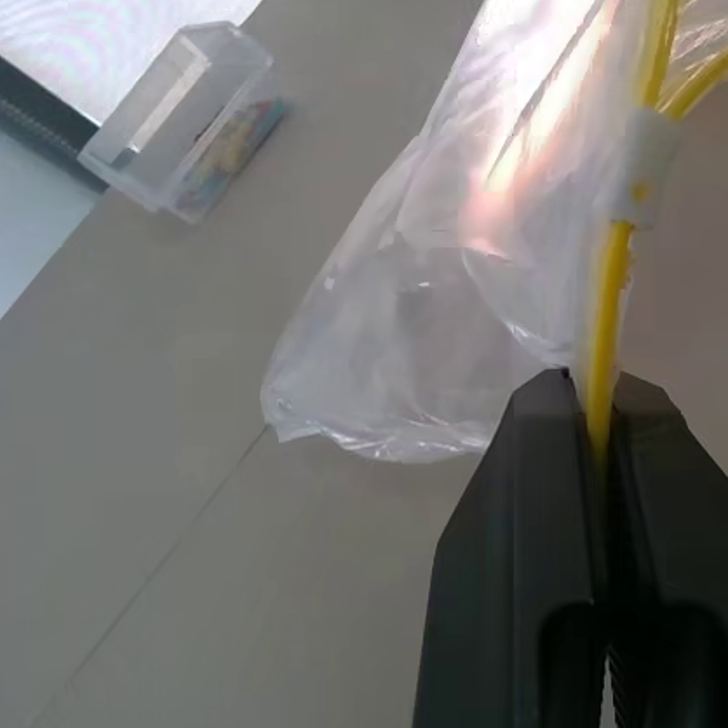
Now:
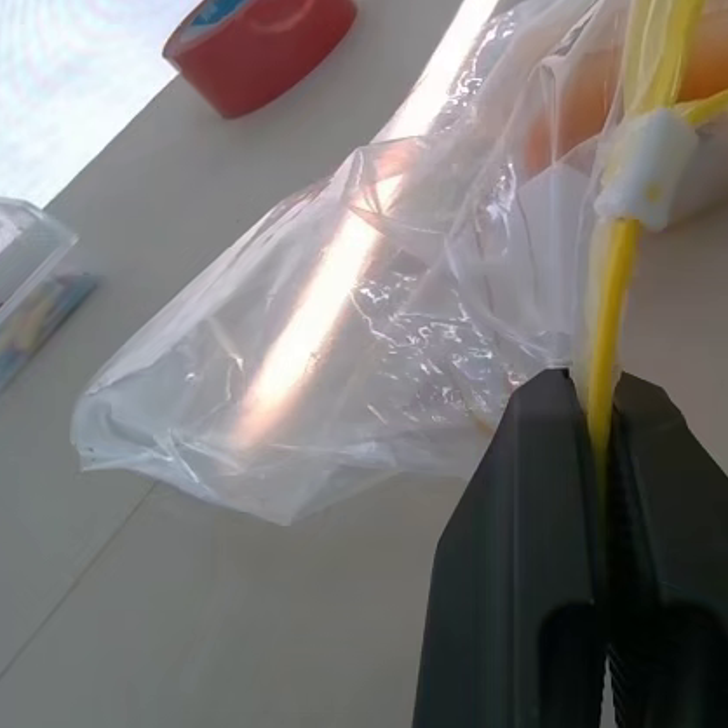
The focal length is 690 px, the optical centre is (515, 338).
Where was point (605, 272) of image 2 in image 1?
moved
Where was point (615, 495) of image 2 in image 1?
on the gripper
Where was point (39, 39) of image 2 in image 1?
out of view
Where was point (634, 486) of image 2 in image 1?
on the gripper
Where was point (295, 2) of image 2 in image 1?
out of view
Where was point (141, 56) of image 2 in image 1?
out of view
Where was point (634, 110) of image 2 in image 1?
moved
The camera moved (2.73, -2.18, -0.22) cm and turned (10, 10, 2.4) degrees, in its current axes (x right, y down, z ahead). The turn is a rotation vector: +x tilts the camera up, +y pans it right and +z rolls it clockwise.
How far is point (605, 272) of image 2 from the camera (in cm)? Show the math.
Same point in image 1: it moved, so can't triangulate
Depth by eye ≈ 7.8 cm
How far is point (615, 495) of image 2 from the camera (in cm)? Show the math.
Same point in image 1: it moves with the camera, so can't triangulate
Depth by eye ≈ 7.2 cm
